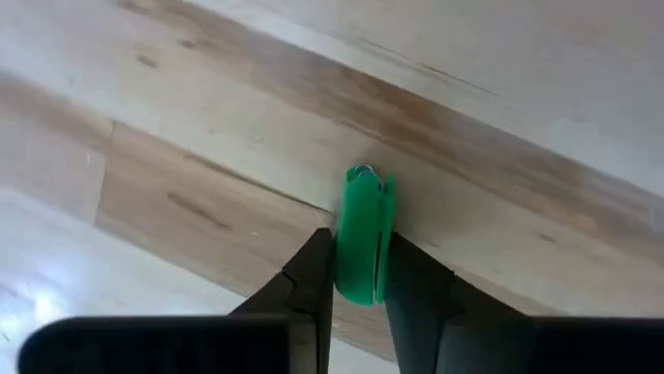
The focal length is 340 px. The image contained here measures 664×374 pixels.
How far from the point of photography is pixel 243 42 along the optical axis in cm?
8.8

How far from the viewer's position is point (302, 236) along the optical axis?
99 millimetres

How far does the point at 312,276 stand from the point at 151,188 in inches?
2.49

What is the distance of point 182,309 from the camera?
11.3 centimetres

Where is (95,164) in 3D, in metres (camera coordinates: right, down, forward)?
(-0.075, -0.008, 0.104)

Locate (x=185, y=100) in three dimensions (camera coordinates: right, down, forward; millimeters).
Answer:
(-42, -25, 95)

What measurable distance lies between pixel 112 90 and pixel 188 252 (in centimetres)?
5.3

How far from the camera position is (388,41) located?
0.08 meters

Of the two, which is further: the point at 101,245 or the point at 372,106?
the point at 101,245

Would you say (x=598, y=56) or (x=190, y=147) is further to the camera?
(x=190, y=147)

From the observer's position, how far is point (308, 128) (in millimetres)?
91

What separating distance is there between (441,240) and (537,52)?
52 millimetres

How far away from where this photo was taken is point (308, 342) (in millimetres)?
56

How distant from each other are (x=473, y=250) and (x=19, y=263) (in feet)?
0.50

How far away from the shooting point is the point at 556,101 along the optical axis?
8.0 centimetres

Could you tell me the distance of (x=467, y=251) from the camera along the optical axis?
3.66 inches

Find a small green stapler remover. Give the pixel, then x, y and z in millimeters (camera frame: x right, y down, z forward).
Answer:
(363, 244), at (8, 14, 89)
